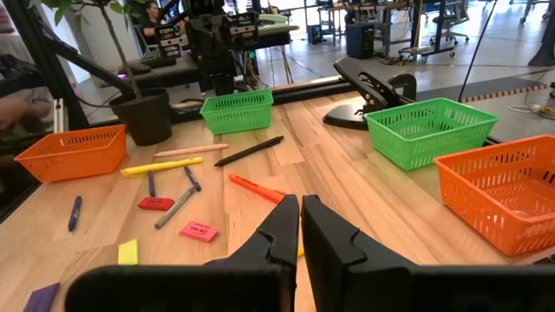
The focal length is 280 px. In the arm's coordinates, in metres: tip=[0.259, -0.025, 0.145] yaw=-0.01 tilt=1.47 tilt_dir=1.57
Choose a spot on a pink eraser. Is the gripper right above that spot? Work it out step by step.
Pink eraser: at (199, 230)
Spot straight below the gripper: below the image
Offset right in the image ~ -0.122 m
Offset up in the image ~ 0.173 m
Image right, in the arm's axes = (cos(yaw), sin(yaw)) = (cos(-0.01), sin(-0.01)) = (1.000, -0.010)
Image up, in the arm's axes = (-sin(yaw), cos(yaw)) = (0.010, 1.000)
Move = offset right * image right + offset up * image up = -0.122 * (1.000, -0.010) + 0.173 * (0.010, 1.000) = (-0.120, 0.174) m
Goal = tip + move = (0.259, -0.025) + (-0.120, 0.174) = (0.139, 0.149) m
Length of the move = sqrt((-0.120)**2 + 0.174**2) = 0.211 m
Lined up (within 0.02 m)? 0.211 >= 0.02, so no
